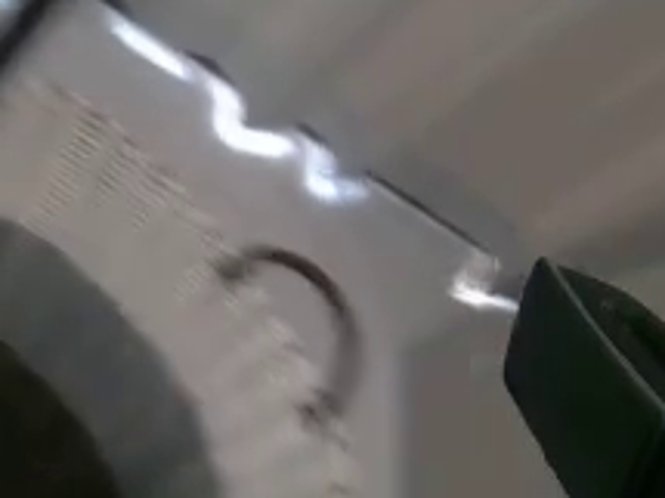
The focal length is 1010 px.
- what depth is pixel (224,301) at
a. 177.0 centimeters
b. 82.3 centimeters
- b
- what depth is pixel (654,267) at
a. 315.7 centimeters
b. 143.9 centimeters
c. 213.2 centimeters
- b
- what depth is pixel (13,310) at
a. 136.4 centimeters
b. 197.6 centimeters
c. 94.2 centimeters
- c
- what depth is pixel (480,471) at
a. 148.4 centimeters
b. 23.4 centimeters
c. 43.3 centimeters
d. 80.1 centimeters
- a
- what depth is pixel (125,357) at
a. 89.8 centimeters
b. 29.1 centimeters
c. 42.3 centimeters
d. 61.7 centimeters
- a
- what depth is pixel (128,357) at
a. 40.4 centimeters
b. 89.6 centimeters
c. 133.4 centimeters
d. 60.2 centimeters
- b
